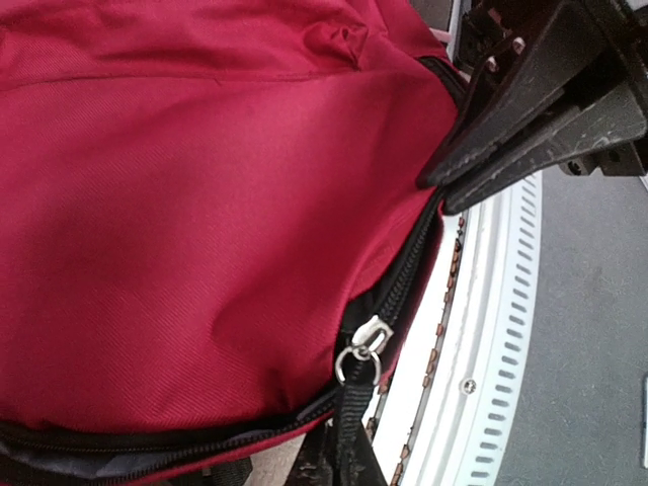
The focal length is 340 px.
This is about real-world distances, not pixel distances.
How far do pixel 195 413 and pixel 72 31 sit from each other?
0.601ft

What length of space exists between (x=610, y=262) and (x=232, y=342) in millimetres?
384

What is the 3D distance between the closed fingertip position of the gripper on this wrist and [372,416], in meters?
0.119

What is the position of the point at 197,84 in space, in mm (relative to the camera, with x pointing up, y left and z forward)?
(78, 63, 137)

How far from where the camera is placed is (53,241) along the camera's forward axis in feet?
0.320

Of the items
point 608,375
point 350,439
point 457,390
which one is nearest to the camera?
point 350,439

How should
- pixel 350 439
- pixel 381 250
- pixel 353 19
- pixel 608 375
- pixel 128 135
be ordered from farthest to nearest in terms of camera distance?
pixel 608 375
pixel 353 19
pixel 128 135
pixel 381 250
pixel 350 439

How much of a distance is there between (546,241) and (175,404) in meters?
0.306

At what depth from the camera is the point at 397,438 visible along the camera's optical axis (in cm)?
19.7

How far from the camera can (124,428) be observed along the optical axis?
0.090 meters

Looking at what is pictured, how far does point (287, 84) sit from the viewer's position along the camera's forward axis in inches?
5.72

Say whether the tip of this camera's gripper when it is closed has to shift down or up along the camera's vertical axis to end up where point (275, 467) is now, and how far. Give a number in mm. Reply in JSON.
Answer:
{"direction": "down", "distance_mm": 75}

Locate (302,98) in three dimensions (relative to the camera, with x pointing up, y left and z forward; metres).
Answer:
(0.069, 0.013, 0.141)

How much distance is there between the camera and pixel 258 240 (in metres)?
0.122

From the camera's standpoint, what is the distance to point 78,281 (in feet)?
0.317

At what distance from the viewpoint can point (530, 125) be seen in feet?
0.283

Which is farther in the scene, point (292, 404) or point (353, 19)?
point (353, 19)

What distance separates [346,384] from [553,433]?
259 millimetres

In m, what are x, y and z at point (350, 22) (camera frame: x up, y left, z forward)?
(0.130, -0.010, 0.162)

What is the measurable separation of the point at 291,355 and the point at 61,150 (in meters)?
0.126

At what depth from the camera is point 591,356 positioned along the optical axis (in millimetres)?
249

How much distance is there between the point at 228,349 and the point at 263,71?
0.129m

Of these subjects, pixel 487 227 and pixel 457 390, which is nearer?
pixel 457 390

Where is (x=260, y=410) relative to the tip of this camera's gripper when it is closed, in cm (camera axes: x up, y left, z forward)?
(0.3, 2.4, 0.6)

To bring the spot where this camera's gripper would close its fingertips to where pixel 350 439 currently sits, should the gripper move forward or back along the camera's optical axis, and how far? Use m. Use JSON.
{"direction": "back", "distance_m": 0.019}

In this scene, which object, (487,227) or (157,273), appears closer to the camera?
(157,273)

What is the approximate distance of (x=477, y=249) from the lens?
9.76 inches
